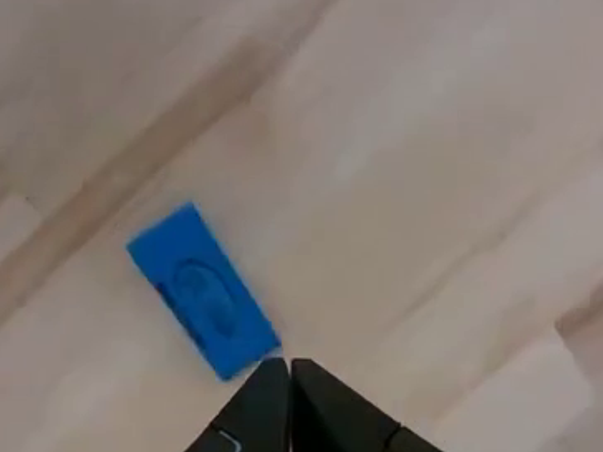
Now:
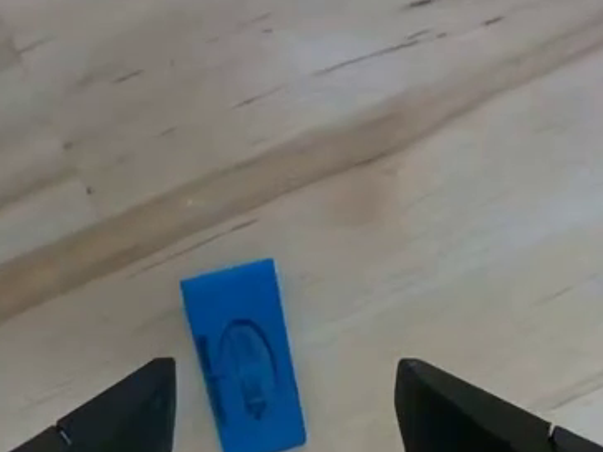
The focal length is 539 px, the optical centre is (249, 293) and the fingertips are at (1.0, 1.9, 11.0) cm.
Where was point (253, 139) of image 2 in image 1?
[146, 106]
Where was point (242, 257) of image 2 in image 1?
[167, 208]
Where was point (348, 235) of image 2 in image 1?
[252, 162]
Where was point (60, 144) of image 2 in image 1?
out of view
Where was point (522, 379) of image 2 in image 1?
[434, 239]
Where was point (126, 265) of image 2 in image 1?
[78, 249]
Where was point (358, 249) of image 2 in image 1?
[264, 170]
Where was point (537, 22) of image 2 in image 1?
out of view
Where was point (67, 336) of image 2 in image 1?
[56, 319]
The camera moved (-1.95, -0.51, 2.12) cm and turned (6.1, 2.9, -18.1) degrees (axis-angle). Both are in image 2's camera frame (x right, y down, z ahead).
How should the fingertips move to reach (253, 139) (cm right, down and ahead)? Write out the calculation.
Match in image 1: (146, 106)
Lens distortion: small
Corrected for the turn = (146, 106) rotated by (-6.1, -2.9, 18.1) degrees = (175, 140)
Disparity in x = 175 − 253 = -78 px
Pixels from centre = 175 − 249 = -74 px
Depth = (focal length × move right − pixels from centre × move ahead) / disparity = (539 × (-1.95) − (-74) × 2.12) / (-78) = (-1051.05 − (-156.88)) / (-78) = -894.17 / (-78) = 11.5 cm
Right of the camera = (x − centre x) × depth / focal length = (253 − 249) × 11.5 / 539 = 0.1 cm
Down from the camera = (y − centre y) × depth / focal length = (139 − 293) × 11.5 / 539 = -3.3 cm
From the fingertips = (right, down, depth) − fingertips = (0.1, -3.3, 11.5) − (1.0, 1.9, 11.0) = (-0.9, -5.2, 0.5) cm
Would the fingertips close on that exact spot? no
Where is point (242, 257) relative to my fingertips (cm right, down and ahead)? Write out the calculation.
Match in image 1: (167, 208)
Lens distortion: small
Corrected for the turn = (167, 208) rotated by (-6.1, -2.9, 18.1) degrees = (162, 239)
Disparity in x = 162 − 242 = -80 px
Pixels from centre = 162 − 249 = -87 px
Depth = (focal length × move right − pixels from centre × move ahead) / disparity = (539 × (-1.95) − (-87) × 2.12) / (-80) = (-1051.05 − (-184.44)) / (-80) = -866.61 / (-80) = 10.8 cm
Right of the camera = (x − centre x) × depth / focal length = (242 − 249) × 10.8 / 539 = -0.1 cm
Down from the camera = (y − centre y) × depth / focal length = (257 − 293) × 10.8 / 539 = -0.7 cm
From the fingertips = (right, down, depth) − fingertips = (-0.1, -0.7, 10.8) − (1.0, 1.9, 11.0) = (-1.1, -2.6, -0.2) cm
Would the fingertips close on that exact spot? no
